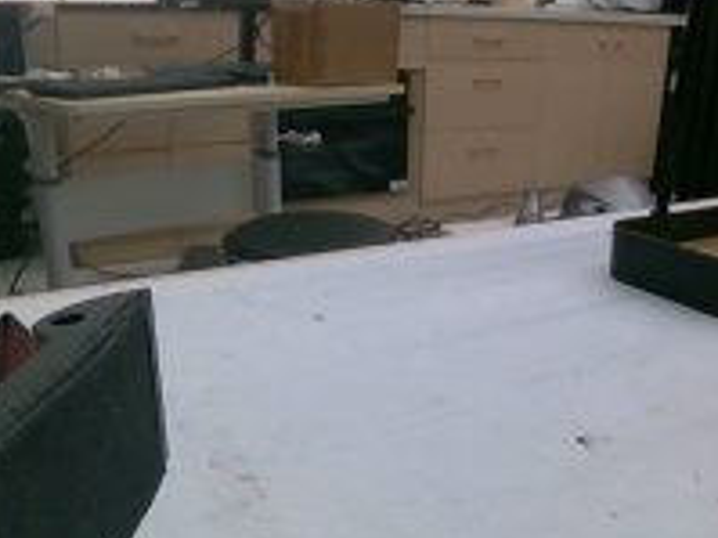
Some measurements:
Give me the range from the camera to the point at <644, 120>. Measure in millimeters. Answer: Its depth is about 3425mm.
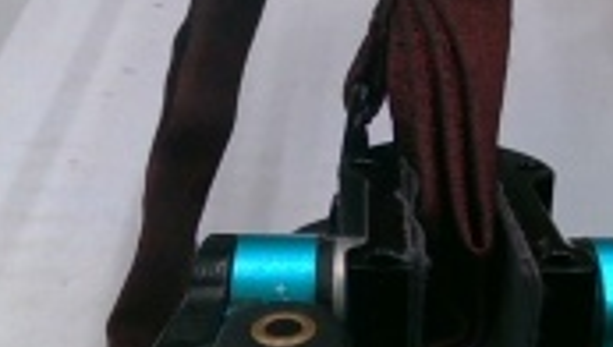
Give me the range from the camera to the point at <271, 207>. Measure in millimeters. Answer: Its depth is about 272mm.
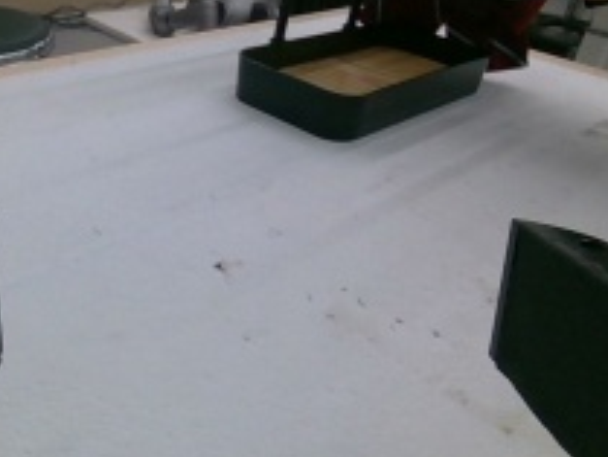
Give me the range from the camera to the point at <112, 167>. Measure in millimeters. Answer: Its depth is about 318mm.
